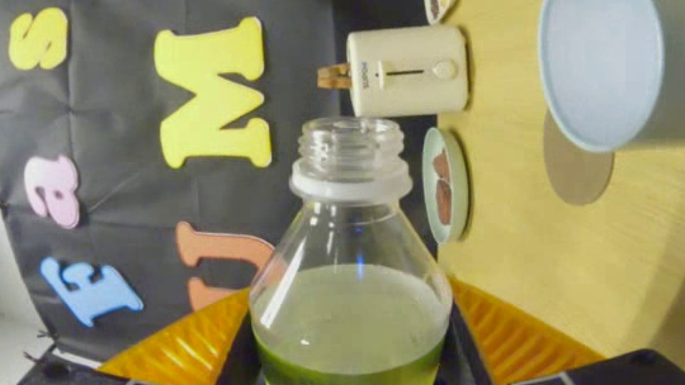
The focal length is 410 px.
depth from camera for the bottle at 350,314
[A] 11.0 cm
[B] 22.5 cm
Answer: A
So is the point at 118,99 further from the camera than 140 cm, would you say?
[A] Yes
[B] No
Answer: B
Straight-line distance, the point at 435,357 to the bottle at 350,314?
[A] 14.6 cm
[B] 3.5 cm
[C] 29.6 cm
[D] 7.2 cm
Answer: B
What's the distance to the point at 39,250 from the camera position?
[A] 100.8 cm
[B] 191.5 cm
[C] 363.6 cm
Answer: A
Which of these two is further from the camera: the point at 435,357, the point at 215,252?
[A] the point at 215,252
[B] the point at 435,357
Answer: A
